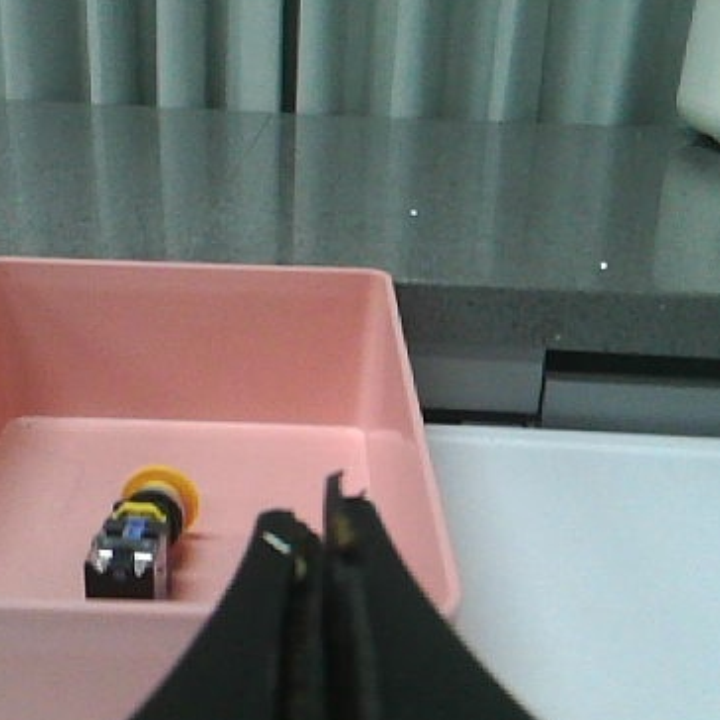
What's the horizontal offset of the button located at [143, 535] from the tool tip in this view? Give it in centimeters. 7.3 cm to the left
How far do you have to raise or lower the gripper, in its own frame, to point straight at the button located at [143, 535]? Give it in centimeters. 16.6 cm down
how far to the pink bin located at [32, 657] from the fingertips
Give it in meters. 0.202 m
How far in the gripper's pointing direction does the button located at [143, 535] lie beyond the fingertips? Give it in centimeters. 26.3 cm
